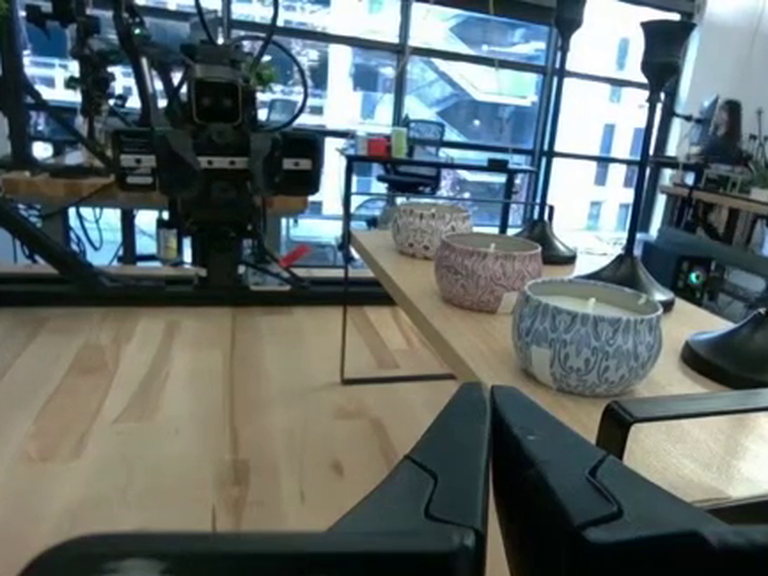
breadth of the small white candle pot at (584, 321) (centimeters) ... 5.8
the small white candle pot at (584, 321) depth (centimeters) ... 22.0
